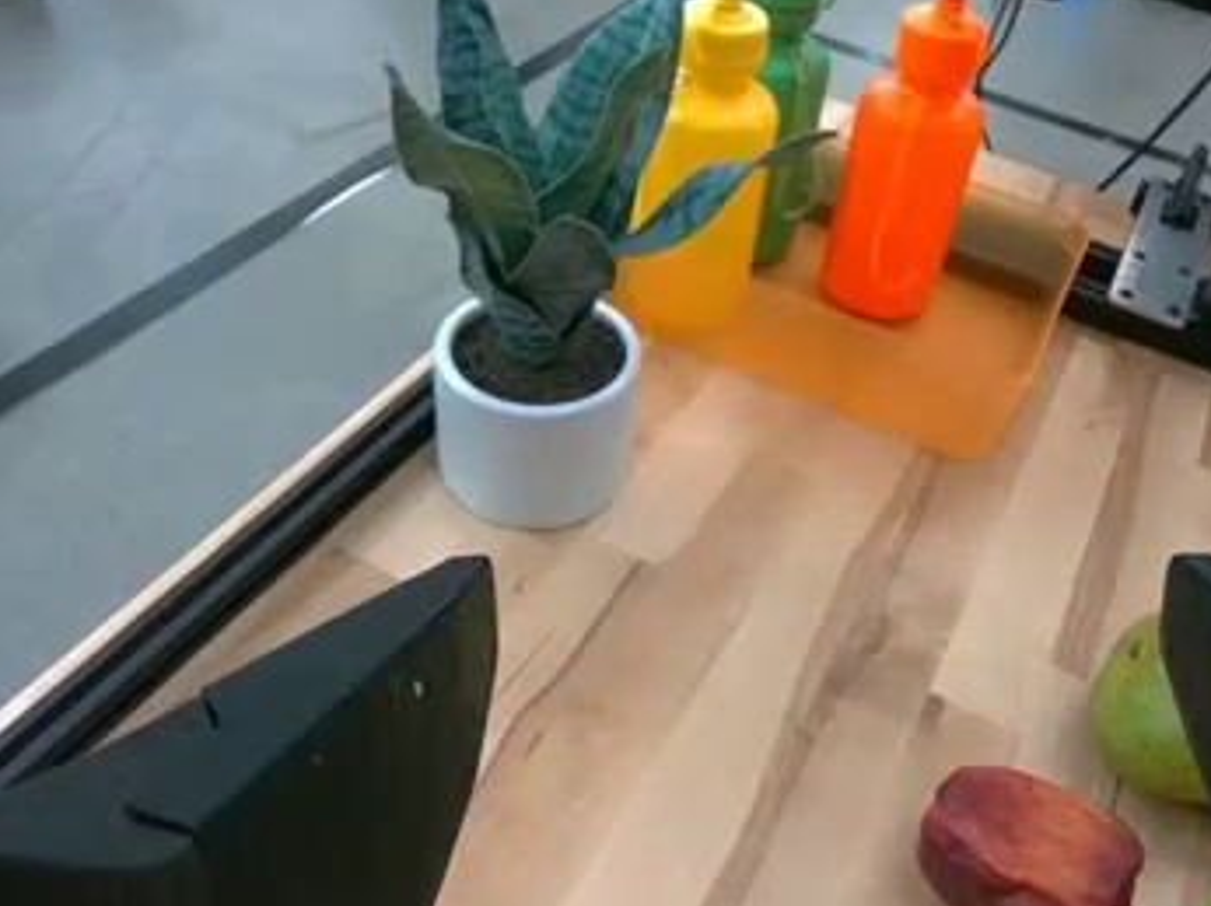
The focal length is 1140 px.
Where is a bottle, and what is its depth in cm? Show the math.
Position in the image: (915, 131)
Edge pixels: (853, 136), (972, 166)
Size in pixels = √((972 - 853)² + (166 - 136)²) = 123 px
Physical size ≈ 6.9 cm
Distance from the camera = focal length × physical size / size in pixels = 1140 × 6.9 / 123 = 64.0 cm
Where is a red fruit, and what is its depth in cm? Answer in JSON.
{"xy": [1030, 858], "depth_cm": 38.7}
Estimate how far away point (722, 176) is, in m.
0.456
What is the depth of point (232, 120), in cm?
237.6
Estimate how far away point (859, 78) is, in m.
2.925
